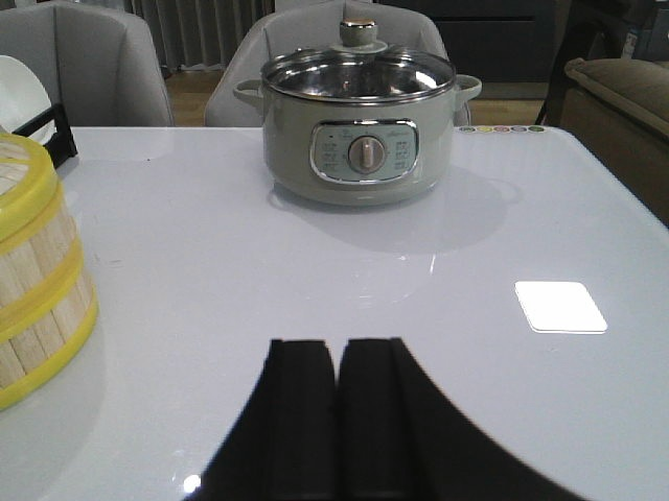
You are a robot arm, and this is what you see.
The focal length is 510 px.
Say the depth of the point at (x=594, y=457). Give it in centimeters. No need to be exact. Answer in a sentence.
=> The point at (x=594, y=457) has a depth from the camera of 35 centimeters.
What's the range from the camera to the grey-green electric pot @ (x=362, y=141)? Give it in centimeters. No need to be exact. Answer in a sentence.
=> The grey-green electric pot @ (x=362, y=141) appears at a camera distance of 55 centimeters.
Distance from the grey-green electric pot @ (x=362, y=141) to the point at (x=583, y=364)? Give it in centimeters. No need to be exact. Answer in a sentence.
=> Between the point at (x=583, y=364) and the grey-green electric pot @ (x=362, y=141), the distance is 30 centimeters.
How far away does the point at (x=529, y=210) sit from the point where this was shot? Give it in centimeters. No need to be exact. Answer in a sentence.
=> The distance from the camera to the point at (x=529, y=210) comes out to 63 centimeters.
Find the distance between the point at (x=583, y=364) and the camera. Give it in centimeters. No need to be exact. Answer in a sentence.
=> The point at (x=583, y=364) lies at roughly 42 centimeters from the camera.
What margin of depth does the point at (x=371, y=295) have over the point at (x=181, y=382)? Give it in centimeters. No need to be exact. Answer in a sentence.
=> Seen from the camera, the point at (x=371, y=295) lies further off than the point at (x=181, y=382) by about 8 centimeters.
